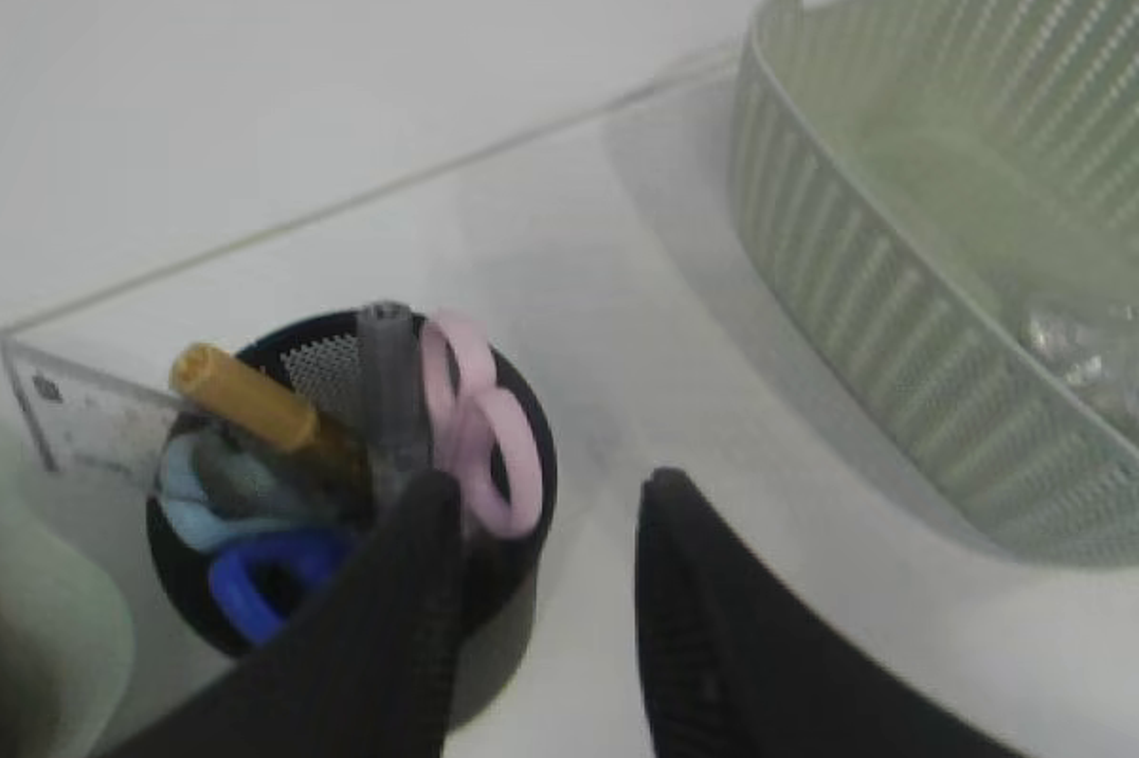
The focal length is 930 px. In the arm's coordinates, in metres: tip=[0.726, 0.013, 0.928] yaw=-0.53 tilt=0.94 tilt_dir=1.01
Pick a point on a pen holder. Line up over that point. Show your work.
Pen holder: at (495, 594)
Spot straight below the gripper: (515, 730)
Gap right in the picture ≈ -0.007 m
Gap up in the picture ≈ 0.011 m
Picture right, in the arm's axes = (cos(yaw), sin(yaw)) = (cos(-0.53), sin(-0.53)) = (0.863, -0.506)
Picture up, in the arm's axes = (-sin(yaw), cos(yaw)) = (0.506, 0.863)
Move = gap right · picture right + gap up · picture up = -0.007 · (0.863, -0.506) + 0.011 · (0.506, 0.863) = (0.000, 0.013) m
Target = tip + move = (0.726, 0.013) + (0.000, 0.013) = (0.726, 0.026) m
Distance to move = √(0.000² + 0.013²) = 0.013 m
Lined up before the move (within 0.02 m)? 0.013 < 0.02, so yes
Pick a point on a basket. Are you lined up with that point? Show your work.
Basket: at (872, 245)
Spot straight below the gripper: (515, 730)
Gap right in the picture ≈ 0.095 m
Gap up in the picture ≈ 0.115 m
Picture right, in the arm's axes = (cos(yaw), sin(yaw)) = (cos(-0.53), sin(-0.53)) = (0.863, -0.506)
Picture up, in the arm's axes = (-sin(yaw), cos(yaw)) = (0.506, 0.863)
Move = gap right · picture right + gap up · picture up = 0.095 · (0.863, -0.506) + 0.115 · (0.506, 0.863) = (0.140, 0.051) m
Target = tip + move = (0.726, 0.013) + (0.140, 0.051) = (0.866, 0.064) m
Distance to move = √(0.140² + 0.051²) = 0.149 m
Lined up (within 0.02 m)? 0.149 ≥ 0.02, so no
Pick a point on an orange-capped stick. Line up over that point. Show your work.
Orange-capped stick: at (249, 408)
Spot straight below the gripper: (515, 730)
Gap right in the picture ≈ -0.059 m
Gap up in the picture ≈ 0.045 m
Picture right, in the arm's axes = (cos(yaw), sin(yaw)) = (cos(-0.53), sin(-0.53)) = (0.863, -0.506)
Picture up, in the arm's axes = (-sin(yaw), cos(yaw)) = (0.506, 0.863)
Move = gap right · picture right + gap up · picture up = -0.059 · (0.863, -0.506) + 0.045 · (0.506, 0.863) = (-0.028, 0.069) m
Target = tip + move = (0.726, 0.013) + (-0.028, 0.069) = (0.698, 0.082) m
Distance to move = √((-0.028)² + 0.069²) = 0.074 m
Lined up before the move (within 0.02 m)? 0.074 ≥ 0.02, so no
